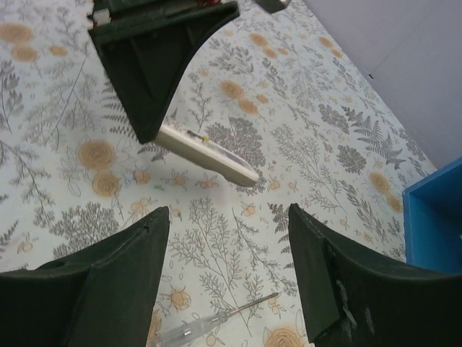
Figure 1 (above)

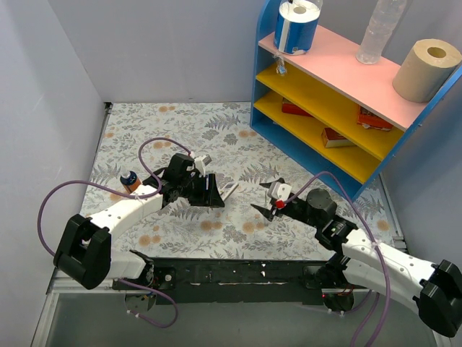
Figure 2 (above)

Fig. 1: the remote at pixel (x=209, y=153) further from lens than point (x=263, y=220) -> No
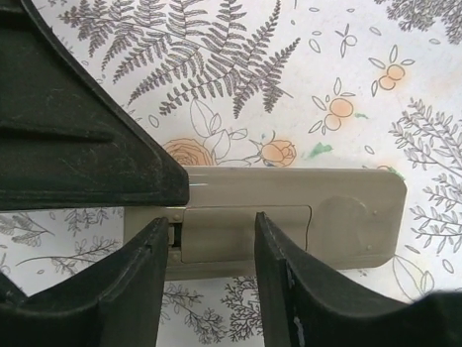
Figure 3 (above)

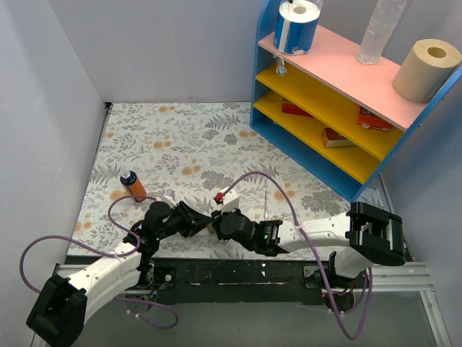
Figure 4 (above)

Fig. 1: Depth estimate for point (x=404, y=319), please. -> 0.055 meters
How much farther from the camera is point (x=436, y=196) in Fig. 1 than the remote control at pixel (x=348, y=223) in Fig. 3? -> 0.267 meters
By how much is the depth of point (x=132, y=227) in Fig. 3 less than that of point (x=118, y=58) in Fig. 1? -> 0.040 meters
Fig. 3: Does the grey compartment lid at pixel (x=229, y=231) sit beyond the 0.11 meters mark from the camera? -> Yes
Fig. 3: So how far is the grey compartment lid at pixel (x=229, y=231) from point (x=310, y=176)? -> 0.044 meters
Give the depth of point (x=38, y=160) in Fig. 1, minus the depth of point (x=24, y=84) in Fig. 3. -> 0.168 meters
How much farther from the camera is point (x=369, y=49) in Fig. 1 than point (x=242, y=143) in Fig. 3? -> 0.414 meters
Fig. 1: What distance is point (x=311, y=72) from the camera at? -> 0.573 meters
